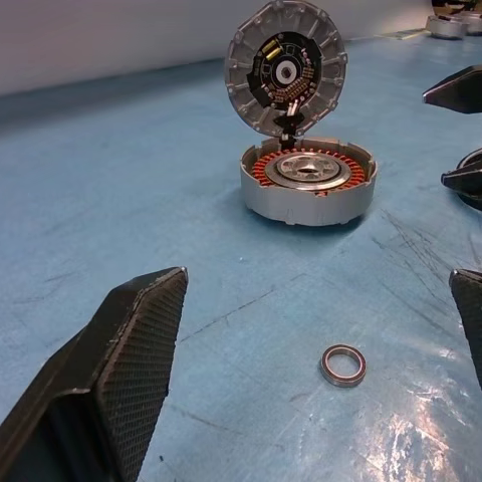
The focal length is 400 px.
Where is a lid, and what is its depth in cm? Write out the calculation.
Position in the image: (286, 59)
Edges: (235, 109), (335, 28)
Size in the image = sqrt((335 - 235)^2 + (109 - 28)^2) = 129 px
True size ≈ 9.1 cm
Depth = focal length * true size / size in the image = 400 * 9.1 / 129 = 28.2 cm
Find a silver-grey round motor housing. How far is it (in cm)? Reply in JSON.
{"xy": [303, 206], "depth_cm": 25.2}
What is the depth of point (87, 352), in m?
0.066
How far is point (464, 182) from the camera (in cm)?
18.8
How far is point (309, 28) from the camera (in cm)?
27.5
